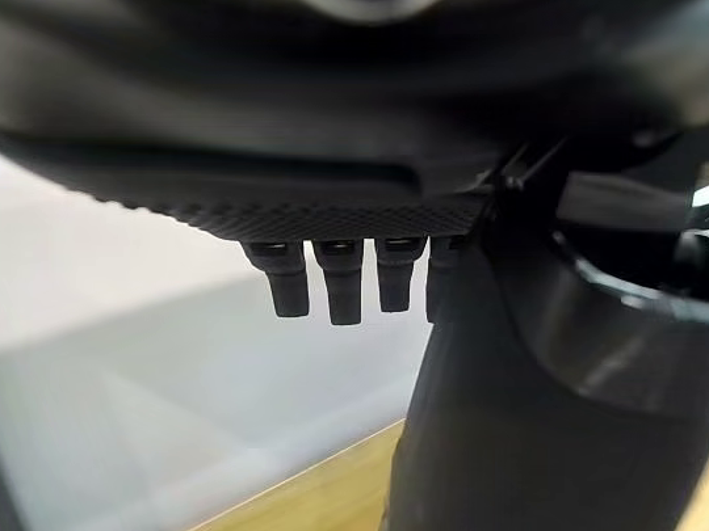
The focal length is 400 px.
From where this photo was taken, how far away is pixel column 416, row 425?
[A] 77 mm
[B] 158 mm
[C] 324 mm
A
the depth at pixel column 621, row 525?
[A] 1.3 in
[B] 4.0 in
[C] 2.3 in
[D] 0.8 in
C
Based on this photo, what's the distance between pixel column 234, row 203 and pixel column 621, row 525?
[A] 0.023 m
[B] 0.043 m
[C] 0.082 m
C
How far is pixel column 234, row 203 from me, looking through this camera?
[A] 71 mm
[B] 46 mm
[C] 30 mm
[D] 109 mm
A
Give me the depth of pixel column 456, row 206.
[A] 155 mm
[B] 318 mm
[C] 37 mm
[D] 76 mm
D
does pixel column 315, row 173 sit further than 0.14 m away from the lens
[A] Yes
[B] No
B
